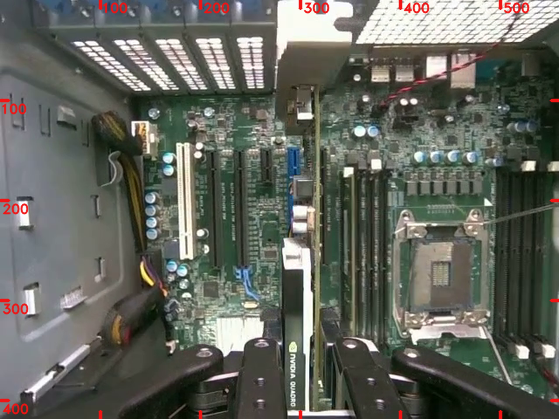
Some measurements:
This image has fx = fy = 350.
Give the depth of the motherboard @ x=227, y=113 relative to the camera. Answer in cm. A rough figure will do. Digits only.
26
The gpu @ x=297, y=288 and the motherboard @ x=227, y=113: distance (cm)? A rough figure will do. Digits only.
18
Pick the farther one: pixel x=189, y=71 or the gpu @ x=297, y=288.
pixel x=189, y=71
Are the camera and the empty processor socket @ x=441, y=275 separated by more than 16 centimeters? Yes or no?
Yes
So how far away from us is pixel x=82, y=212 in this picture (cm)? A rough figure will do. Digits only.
19
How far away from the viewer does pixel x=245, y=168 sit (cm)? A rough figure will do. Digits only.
27
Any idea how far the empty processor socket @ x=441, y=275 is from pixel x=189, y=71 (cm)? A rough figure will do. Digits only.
24
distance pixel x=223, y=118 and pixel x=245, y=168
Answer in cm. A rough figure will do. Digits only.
4
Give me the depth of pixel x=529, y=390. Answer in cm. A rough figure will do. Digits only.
28
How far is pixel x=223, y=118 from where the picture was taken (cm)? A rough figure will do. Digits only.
26
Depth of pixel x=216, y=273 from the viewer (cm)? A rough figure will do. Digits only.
27
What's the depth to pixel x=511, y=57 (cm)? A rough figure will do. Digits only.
25
